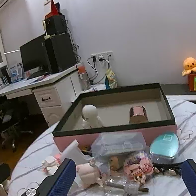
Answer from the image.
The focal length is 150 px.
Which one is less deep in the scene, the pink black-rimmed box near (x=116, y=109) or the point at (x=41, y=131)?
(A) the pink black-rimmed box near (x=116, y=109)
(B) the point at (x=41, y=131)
A
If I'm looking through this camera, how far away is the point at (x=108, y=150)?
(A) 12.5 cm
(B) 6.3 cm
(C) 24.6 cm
C
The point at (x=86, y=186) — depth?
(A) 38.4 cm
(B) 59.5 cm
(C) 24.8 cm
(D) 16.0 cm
C
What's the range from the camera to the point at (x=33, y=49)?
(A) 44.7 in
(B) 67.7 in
B
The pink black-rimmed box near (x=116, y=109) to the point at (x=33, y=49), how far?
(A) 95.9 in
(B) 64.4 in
B
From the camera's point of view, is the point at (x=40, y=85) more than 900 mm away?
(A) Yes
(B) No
A
